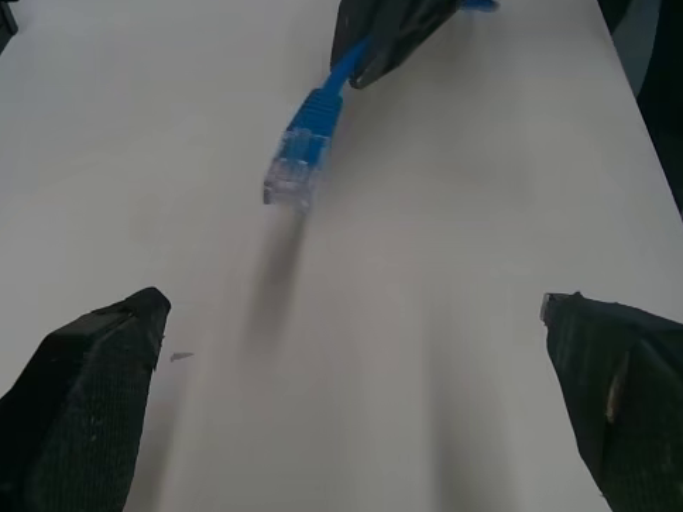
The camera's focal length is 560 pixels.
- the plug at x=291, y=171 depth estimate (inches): 5.6
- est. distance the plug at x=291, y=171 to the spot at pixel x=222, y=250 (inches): 2.4
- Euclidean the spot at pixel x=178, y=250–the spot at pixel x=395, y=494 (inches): 4.2
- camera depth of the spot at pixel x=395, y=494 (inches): 5.5
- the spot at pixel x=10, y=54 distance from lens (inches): 11.4
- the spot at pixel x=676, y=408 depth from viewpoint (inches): 2.7
